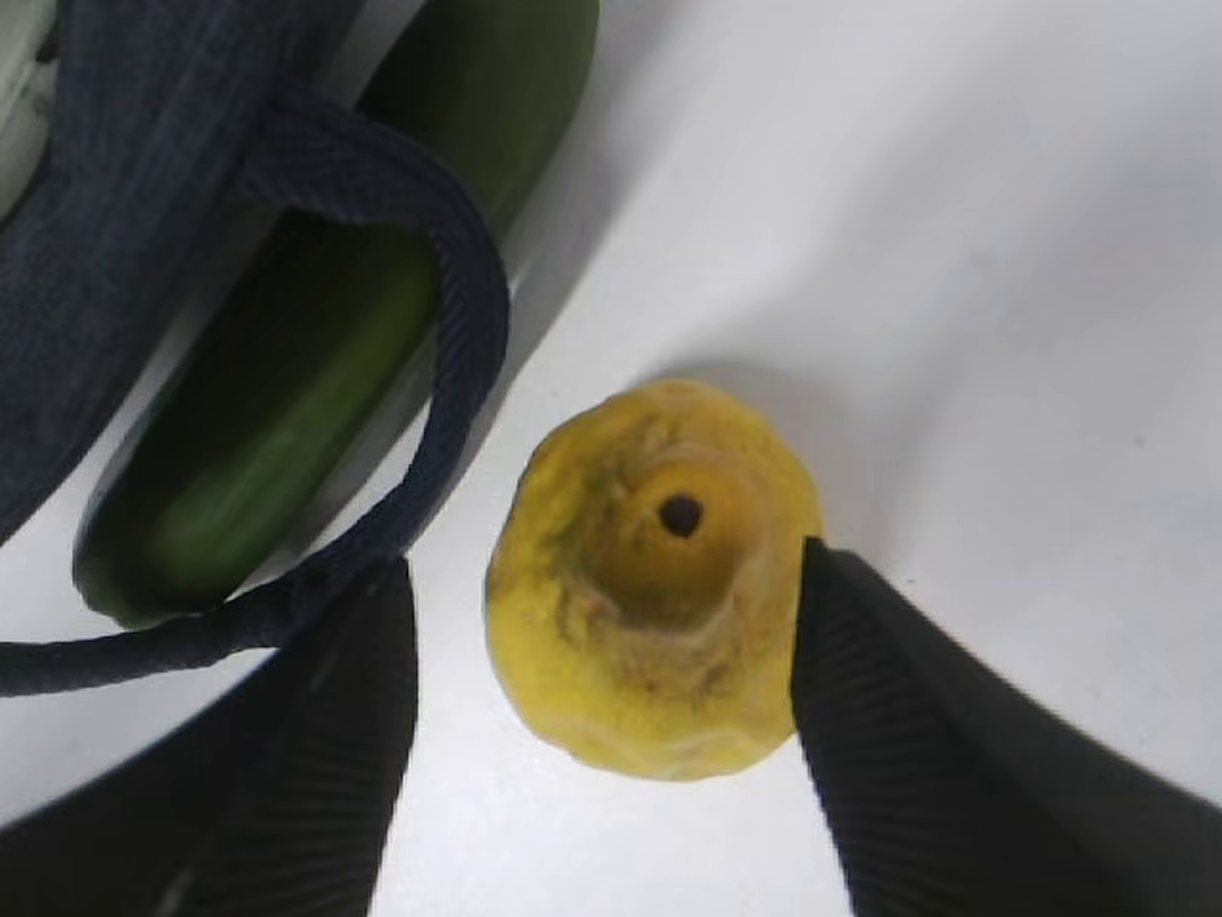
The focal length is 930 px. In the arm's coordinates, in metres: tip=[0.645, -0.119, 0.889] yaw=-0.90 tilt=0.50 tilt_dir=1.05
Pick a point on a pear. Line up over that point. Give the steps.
Pear: pixel (652, 575)
Where the gripper would land: (641, 585)
Offset right in the picture ≈ 0.001 m
Offset up in the picture ≈ 0.002 m
Picture right, in the arm's axes = (cos(yaw), sin(yaw)) = (cos(-0.90), sin(-0.90)) = (0.622, -0.783)
Picture up, in the arm's axes = (-sin(yaw), cos(yaw)) = (0.783, 0.622)
Move = offset right · picture right + offset up · picture up = 0.001 · (0.622, -0.783) + 0.002 · (0.783, 0.622) = (0.002, 0.000) m
New position = tip + move = (0.645, -0.119) + (0.002, 0.000) = (0.647, -0.119) m
Length of the move = √(0.002² + 0.000²) = 0.002 m
Lined up before moving (within 0.02 m)? 0.002 < 0.02, so yes
